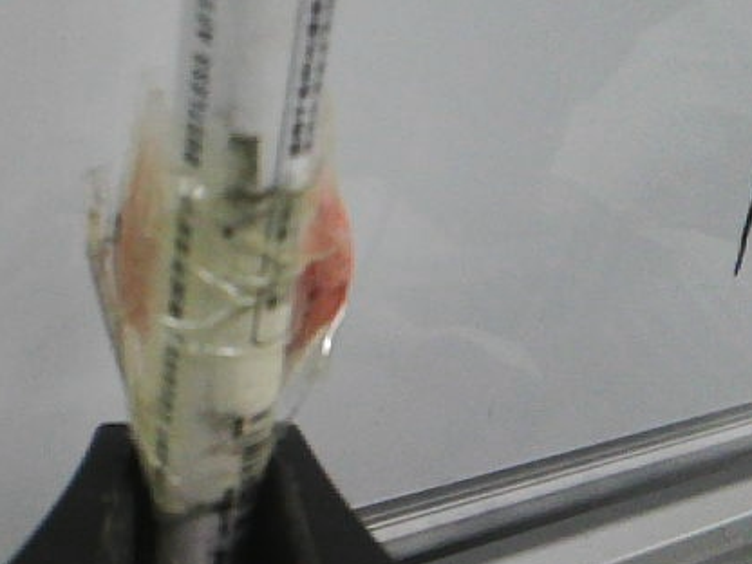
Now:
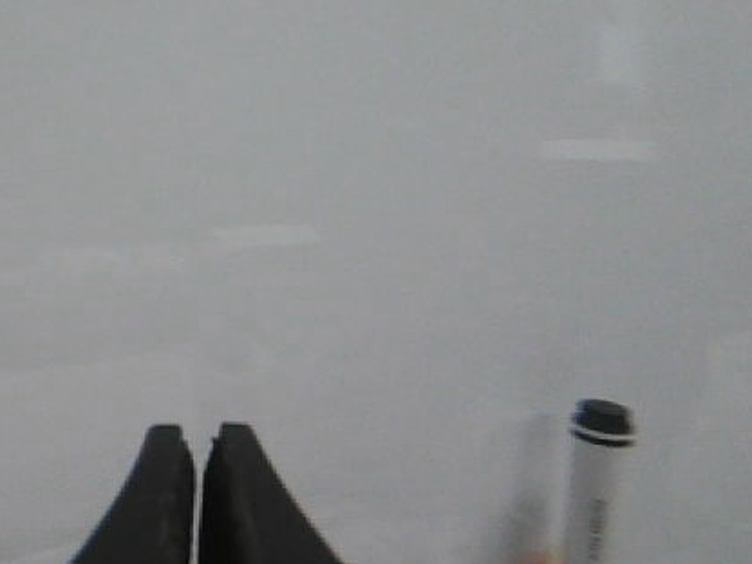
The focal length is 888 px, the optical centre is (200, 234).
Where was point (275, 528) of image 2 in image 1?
on the gripper
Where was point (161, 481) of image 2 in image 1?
on the gripper
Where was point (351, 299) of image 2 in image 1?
out of view
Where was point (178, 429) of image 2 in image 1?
on the gripper
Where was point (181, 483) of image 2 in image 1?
on the gripper
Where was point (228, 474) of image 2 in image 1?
on the gripper
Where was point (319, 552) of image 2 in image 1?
on the gripper
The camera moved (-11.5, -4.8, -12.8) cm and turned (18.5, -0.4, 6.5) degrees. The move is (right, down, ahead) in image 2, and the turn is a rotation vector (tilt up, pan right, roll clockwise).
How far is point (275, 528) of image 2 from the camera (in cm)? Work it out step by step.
Match in image 1: it moves with the camera, so can't triangulate
Depth by eye ≈ 8.7 cm
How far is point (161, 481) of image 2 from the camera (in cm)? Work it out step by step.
Match in image 1: it moves with the camera, so can't triangulate
Depth by eye ≈ 9.5 cm
